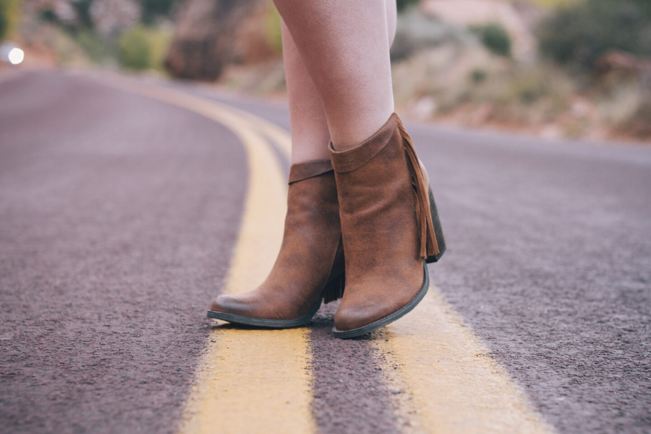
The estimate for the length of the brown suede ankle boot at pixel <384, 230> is 0.233 m.
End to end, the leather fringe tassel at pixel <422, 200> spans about 0.153 m.
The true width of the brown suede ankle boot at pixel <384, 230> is 0.108 m.
